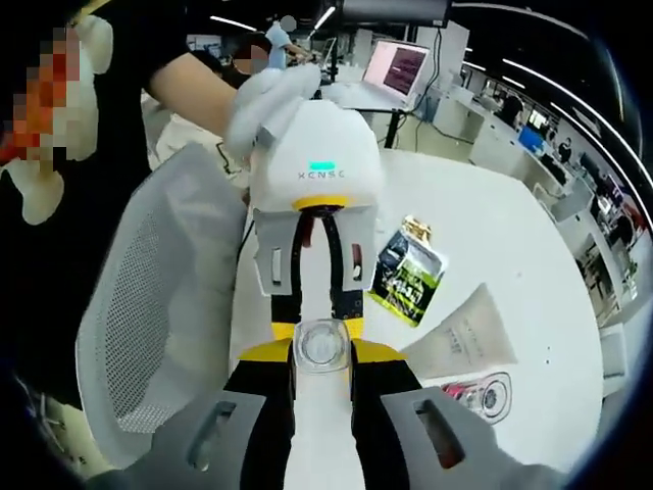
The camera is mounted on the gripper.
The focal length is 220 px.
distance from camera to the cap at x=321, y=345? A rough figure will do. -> ~0.10m
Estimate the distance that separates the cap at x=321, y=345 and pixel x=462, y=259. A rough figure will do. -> ~0.39m
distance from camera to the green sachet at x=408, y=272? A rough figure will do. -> ~0.34m
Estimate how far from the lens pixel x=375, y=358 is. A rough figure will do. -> ~0.08m
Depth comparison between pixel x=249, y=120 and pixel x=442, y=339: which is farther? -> pixel x=442, y=339
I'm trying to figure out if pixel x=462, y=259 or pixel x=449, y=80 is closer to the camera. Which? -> pixel x=462, y=259
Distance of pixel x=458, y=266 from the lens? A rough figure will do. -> ~0.36m
